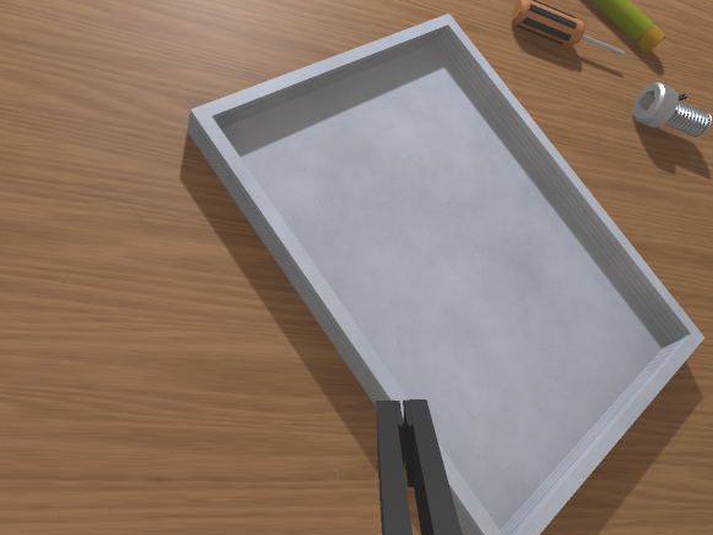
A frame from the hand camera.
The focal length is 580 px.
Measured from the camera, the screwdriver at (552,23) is 16.6 inches away.
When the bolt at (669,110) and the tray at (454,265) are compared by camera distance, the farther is the bolt.
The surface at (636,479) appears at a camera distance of 12.8 inches.
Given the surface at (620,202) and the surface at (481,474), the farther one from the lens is the surface at (620,202).
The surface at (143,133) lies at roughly 11.7 inches from the camera.
